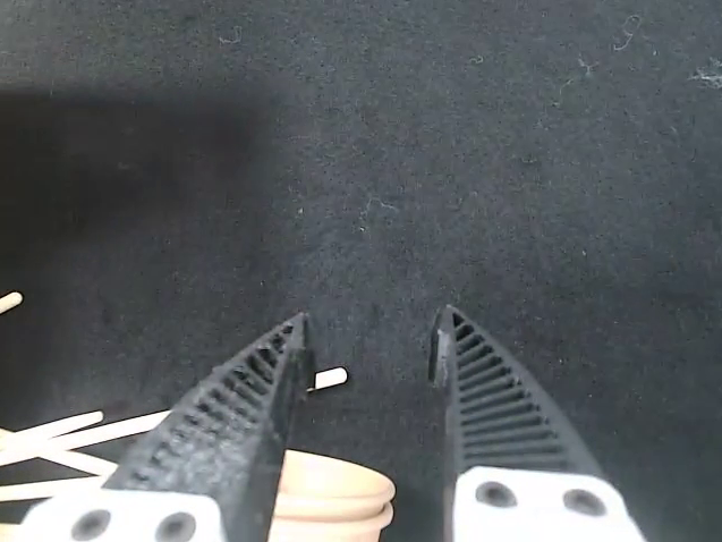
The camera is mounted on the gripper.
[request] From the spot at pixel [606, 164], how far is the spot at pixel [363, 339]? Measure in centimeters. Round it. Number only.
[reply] 12
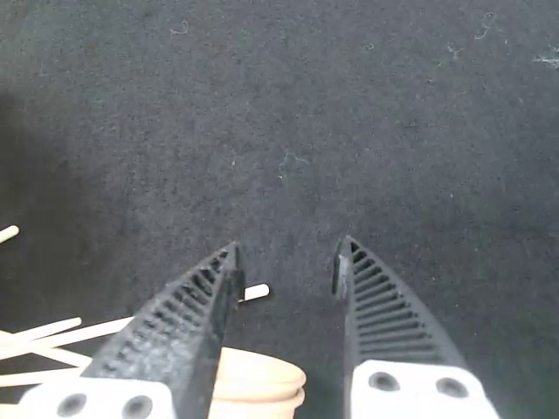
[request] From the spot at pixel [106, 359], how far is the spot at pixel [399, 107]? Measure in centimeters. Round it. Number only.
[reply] 18
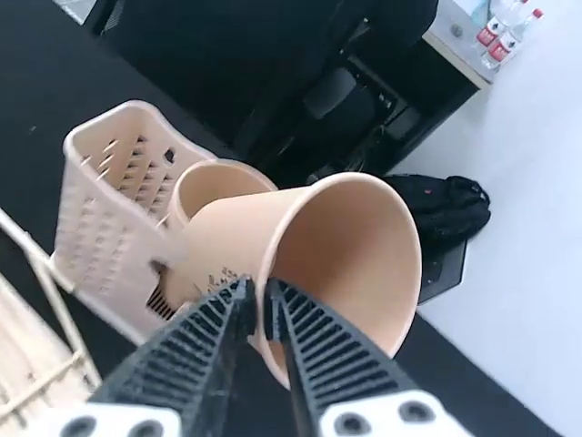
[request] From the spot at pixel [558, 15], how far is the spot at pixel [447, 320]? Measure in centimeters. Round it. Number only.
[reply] 98
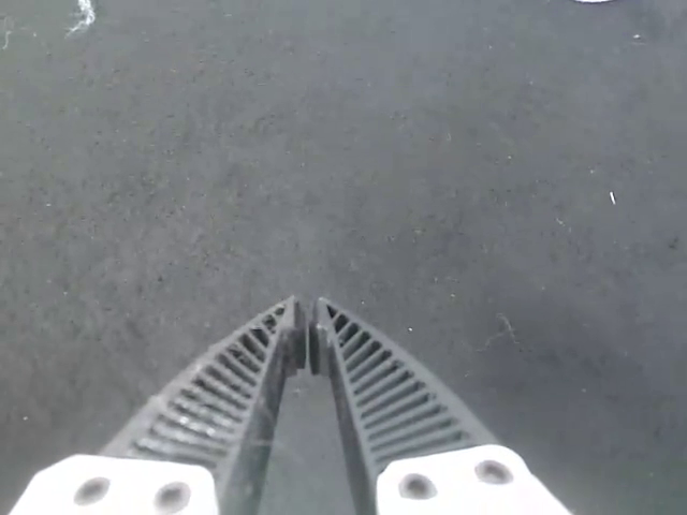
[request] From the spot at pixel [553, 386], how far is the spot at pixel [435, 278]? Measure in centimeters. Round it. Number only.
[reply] 6
